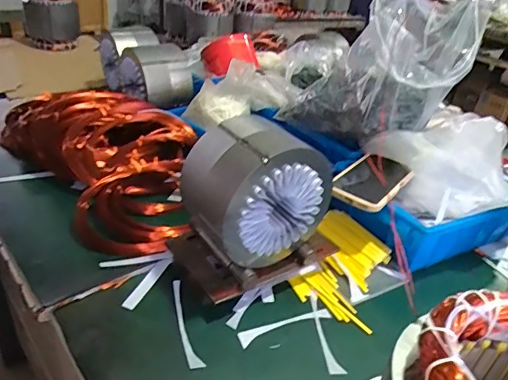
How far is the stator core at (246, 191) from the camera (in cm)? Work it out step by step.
Edges: (203, 133), (308, 239)
Actual size ≈ 17.9 cm
Size in the image = √((308 − 203)² + (239 − 133)²) = 149 px
Focal length ≈ 440 px
Depth = focal length × actual size / size in the image = 440 × 17.9 / 149 = 52.9 cm
